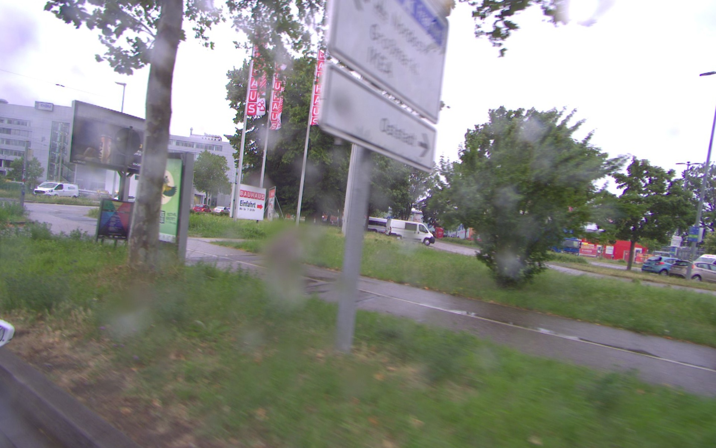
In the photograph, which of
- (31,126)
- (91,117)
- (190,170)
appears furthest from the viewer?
(91,117)

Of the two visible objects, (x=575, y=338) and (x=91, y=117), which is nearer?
(x=575, y=338)

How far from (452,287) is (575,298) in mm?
3405

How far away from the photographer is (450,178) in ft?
35.1

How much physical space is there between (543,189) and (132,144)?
9745 millimetres

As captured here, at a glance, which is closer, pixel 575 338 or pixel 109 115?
pixel 575 338

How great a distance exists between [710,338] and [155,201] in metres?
9.84

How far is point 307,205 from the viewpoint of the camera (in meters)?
43.8

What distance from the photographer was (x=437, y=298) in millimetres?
8269

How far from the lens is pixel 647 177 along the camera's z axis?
26483mm

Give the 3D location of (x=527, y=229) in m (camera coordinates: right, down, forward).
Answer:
(4.35, -0.11, 9.53)

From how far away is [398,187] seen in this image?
122 feet

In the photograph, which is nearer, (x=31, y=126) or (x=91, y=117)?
(x=31, y=126)

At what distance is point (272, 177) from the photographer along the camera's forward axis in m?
49.3

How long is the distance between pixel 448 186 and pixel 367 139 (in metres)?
7.70

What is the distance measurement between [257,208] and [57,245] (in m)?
16.4

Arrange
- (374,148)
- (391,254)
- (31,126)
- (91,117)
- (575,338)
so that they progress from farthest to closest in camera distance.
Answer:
(91,117), (391,254), (31,126), (575,338), (374,148)

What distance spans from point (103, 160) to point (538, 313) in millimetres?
20214

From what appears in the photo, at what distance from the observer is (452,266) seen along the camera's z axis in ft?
44.3

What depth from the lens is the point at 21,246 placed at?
6777 mm

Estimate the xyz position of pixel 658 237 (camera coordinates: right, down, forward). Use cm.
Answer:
(2015, 20, 2484)

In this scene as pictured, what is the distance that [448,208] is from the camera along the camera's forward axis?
9.74 meters

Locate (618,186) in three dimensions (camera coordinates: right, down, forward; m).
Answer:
(18.82, -3.32, 26.77)
